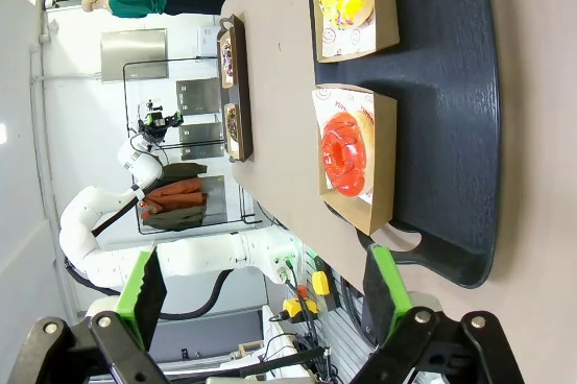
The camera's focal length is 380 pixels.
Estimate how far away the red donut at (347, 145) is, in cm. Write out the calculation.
Real size ~ 8.9 cm
Edge pixels: (347, 113), (347, 195)
Size in pixels = 195 - 113 = 82 px
Depth = focal length * real size / size in pixels = 380 * 8.9 / 82 = 41.2 cm
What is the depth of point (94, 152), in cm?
392.4
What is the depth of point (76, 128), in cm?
385.6
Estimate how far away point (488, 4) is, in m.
0.218
